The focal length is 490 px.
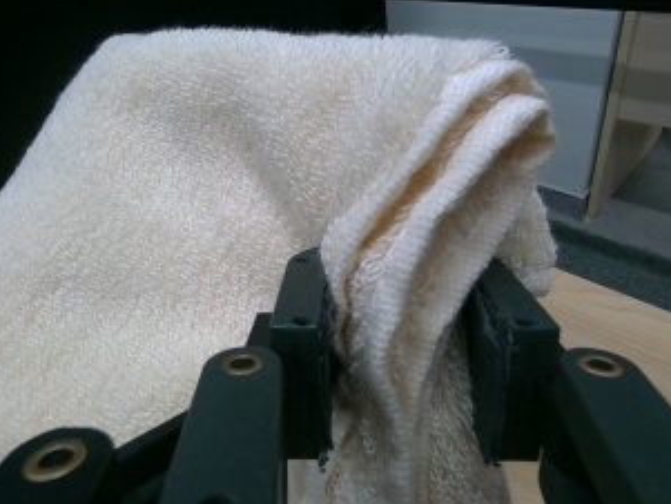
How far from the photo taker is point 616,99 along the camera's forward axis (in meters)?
1.220

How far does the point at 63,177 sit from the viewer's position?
12.6 centimetres

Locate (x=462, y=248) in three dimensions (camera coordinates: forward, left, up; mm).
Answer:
(84, -22, 1)

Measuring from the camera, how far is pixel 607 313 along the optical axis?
0.424 m

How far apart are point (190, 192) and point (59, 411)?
0.057 m

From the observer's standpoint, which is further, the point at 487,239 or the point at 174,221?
the point at 174,221

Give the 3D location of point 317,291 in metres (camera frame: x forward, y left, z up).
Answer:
(0.082, 0.003, -0.007)

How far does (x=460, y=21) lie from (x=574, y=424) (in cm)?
148.2

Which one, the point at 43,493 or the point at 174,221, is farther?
the point at 174,221

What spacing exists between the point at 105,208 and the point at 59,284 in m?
0.022

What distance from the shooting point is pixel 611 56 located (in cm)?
116.6

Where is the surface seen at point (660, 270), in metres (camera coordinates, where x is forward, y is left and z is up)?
(1.264, -0.872, -0.051)

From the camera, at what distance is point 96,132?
0.126 metres

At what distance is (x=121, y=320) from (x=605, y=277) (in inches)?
56.95

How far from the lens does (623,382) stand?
0.205ft

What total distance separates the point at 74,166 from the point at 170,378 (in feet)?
0.202

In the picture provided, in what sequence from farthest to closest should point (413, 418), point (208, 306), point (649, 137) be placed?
point (649, 137)
point (208, 306)
point (413, 418)

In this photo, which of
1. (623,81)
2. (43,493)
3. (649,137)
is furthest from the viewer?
(649,137)

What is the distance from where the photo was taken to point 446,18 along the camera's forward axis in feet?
4.463

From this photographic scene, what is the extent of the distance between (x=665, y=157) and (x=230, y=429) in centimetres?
197.5

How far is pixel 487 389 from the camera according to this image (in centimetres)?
7.9

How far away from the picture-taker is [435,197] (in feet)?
0.259

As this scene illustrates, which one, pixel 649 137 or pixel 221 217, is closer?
pixel 221 217
